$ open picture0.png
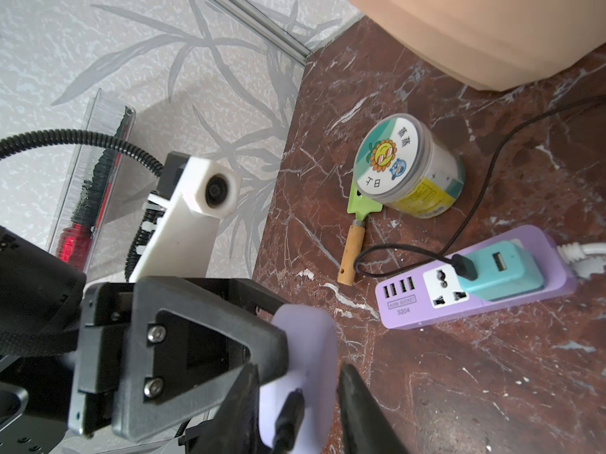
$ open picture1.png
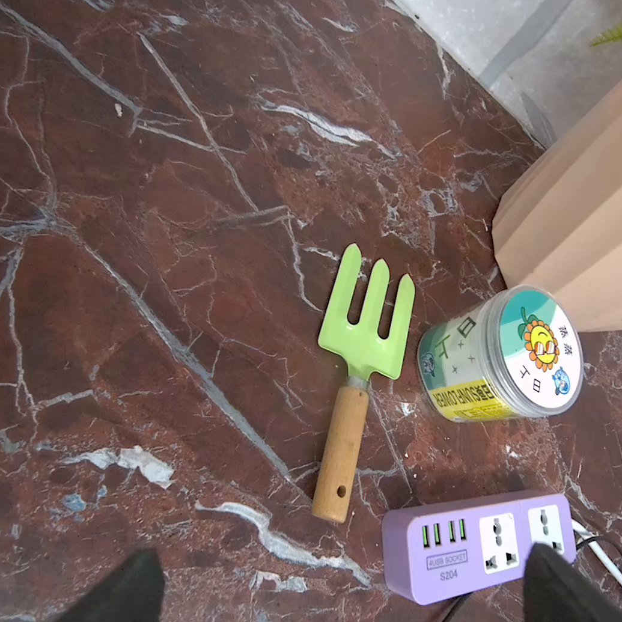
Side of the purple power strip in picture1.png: right.
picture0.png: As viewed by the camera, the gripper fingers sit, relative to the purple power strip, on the left.
